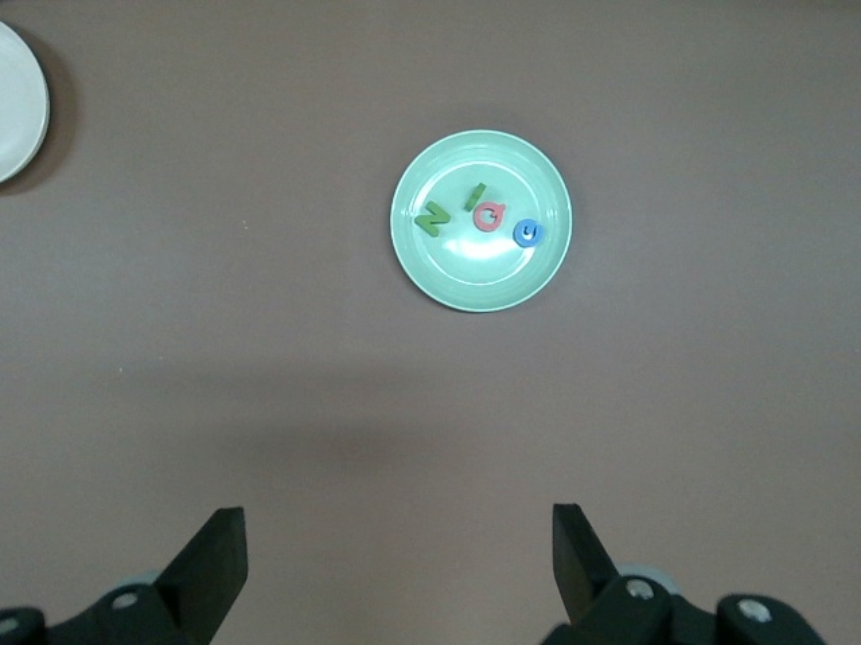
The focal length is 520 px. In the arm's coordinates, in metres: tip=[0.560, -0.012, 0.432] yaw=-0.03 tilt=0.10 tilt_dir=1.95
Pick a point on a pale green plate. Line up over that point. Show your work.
Pale green plate: at (471, 280)
Going straight down, the gripper lands at: (435, 366)
Offset right in the image ≈ 0.041 m
Offset up in the image ≈ 0.097 m
Image right, in the arm's axes = (cos(yaw), sin(yaw)) = (cos(-0.03), sin(-0.03)) = (1.000, -0.030)
Image up, in the arm's axes = (-sin(yaw), cos(yaw)) = (0.030, 1.000)
Move = offset right * image right + offset up * image up = 0.041 * (1.000, -0.030) + 0.097 * (0.030, 1.000) = (0.044, 0.096) m
Target = tip + move = (0.560, -0.012) + (0.044, 0.096) = (0.604, 0.084) m
Length of the move = sqrt(0.044^2 + 0.096^2) = 0.106 m
Lined up before the move (within 0.02 m)? 0.106 >= 0.02, so no
